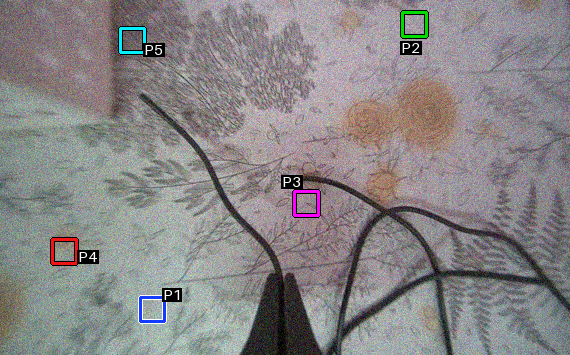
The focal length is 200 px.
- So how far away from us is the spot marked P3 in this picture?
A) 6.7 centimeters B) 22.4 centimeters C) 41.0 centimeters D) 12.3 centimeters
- D
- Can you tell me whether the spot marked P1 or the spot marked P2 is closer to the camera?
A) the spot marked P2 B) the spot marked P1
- B
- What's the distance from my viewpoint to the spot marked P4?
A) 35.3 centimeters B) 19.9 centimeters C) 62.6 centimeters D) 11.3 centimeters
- D
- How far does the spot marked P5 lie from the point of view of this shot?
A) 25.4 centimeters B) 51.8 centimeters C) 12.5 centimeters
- C
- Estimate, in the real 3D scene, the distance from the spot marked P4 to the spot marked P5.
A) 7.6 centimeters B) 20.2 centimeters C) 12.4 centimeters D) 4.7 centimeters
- C
